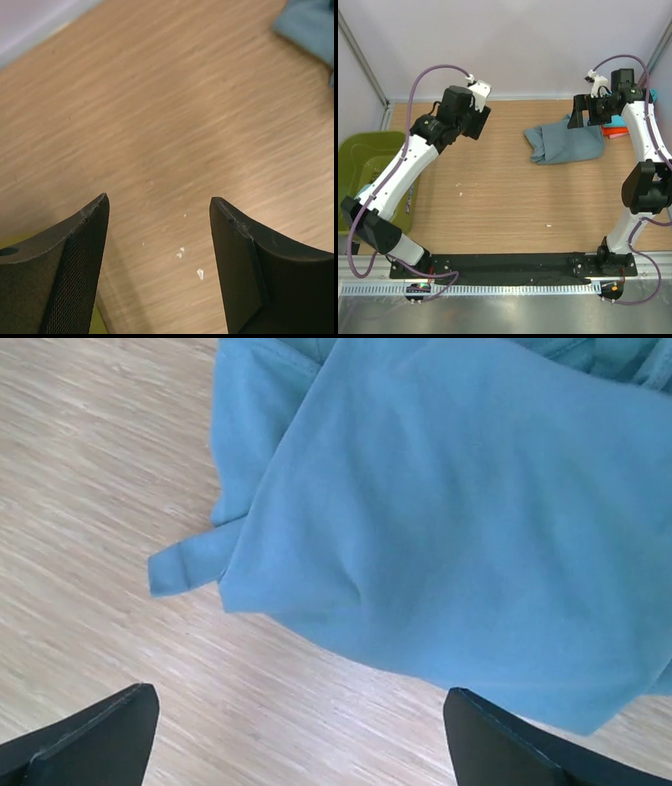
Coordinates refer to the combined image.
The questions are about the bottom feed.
**Compute the lateral displacement of the slate blue-grey t-shirt @ 472,509 from the center of the fingertips. [centimetres]**
9.3 cm to the right.

**Along the gripper's pointing direction, how far is the fingertip plane from the slate blue-grey t-shirt @ 472,509? [centimetres]**
14.7 cm.

